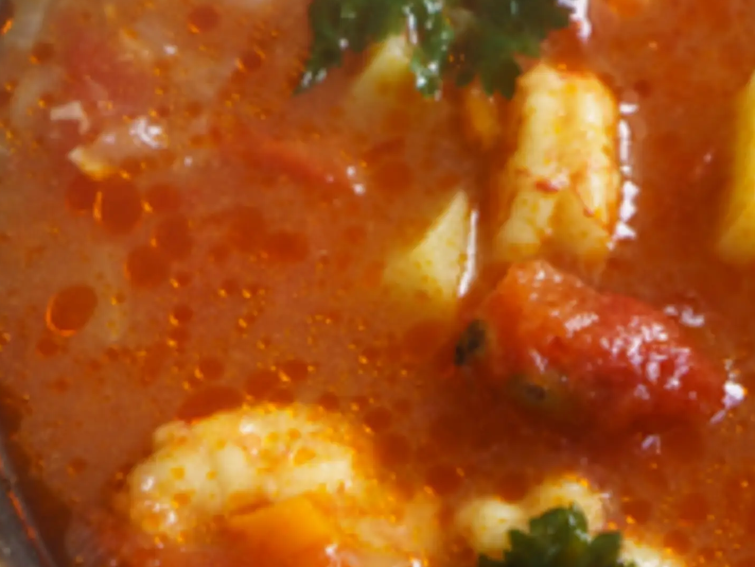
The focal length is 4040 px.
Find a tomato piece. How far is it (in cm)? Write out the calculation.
Position in the image: (592, 356)
Edges: (482, 313), (720, 405)
Span in the image = √((720 - 482)² + (405 - 313)²) = 255 px
Real span ≈ 3.2 cm
Depth = focal length × real span / span in the image = 4040 × 3.2 / 255 = 50.7 cm
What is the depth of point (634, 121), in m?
0.540
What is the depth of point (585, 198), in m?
0.522
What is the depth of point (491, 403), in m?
0.517
